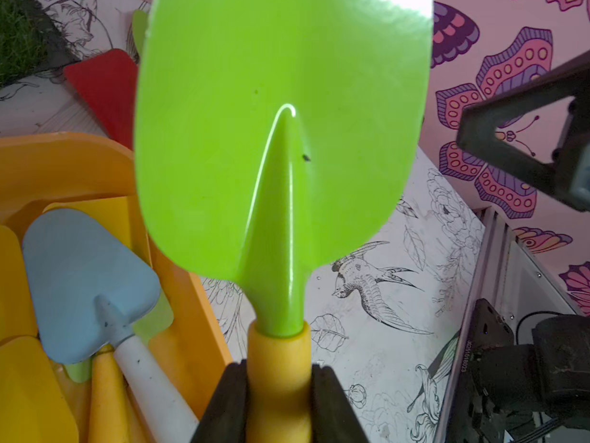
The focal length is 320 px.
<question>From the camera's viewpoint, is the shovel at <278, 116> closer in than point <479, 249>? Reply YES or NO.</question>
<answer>YES</answer>
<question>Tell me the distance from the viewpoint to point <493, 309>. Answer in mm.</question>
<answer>~471 millimeters</answer>
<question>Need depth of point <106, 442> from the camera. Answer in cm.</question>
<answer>~18.4 centimeters</answer>
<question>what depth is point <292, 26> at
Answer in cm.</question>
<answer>~6.2 centimeters</answer>
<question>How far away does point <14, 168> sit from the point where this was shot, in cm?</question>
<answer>~18.9 centimeters</answer>
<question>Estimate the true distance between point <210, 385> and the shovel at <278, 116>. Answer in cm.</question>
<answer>~19.8 centimeters</answer>
